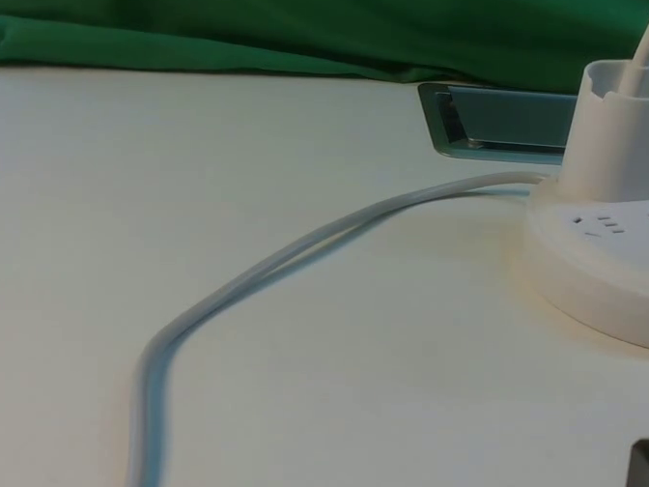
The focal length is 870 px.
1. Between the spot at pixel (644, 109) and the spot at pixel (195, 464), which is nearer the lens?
The spot at pixel (195, 464)
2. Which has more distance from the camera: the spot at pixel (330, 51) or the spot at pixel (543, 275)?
The spot at pixel (330, 51)
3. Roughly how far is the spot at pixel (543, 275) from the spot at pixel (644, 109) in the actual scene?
3.4 inches
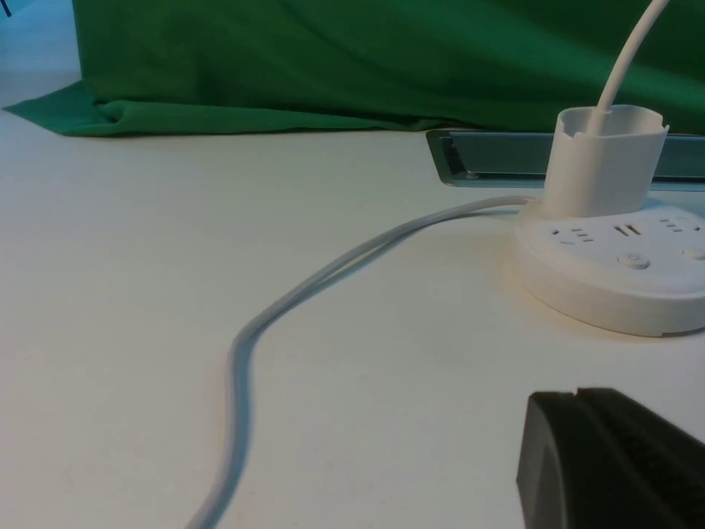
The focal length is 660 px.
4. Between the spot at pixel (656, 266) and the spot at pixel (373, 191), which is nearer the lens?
The spot at pixel (656, 266)
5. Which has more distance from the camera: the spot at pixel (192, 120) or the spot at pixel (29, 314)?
The spot at pixel (192, 120)
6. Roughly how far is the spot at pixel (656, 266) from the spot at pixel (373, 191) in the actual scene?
8.6 inches
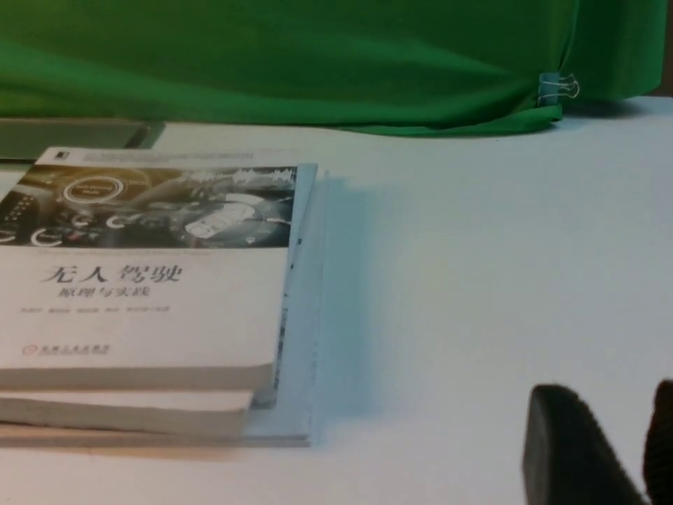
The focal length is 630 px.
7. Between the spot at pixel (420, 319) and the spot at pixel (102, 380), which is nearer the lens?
The spot at pixel (102, 380)
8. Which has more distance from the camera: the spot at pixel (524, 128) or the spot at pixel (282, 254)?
The spot at pixel (524, 128)
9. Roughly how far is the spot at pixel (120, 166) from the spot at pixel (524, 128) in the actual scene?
13.2 inches
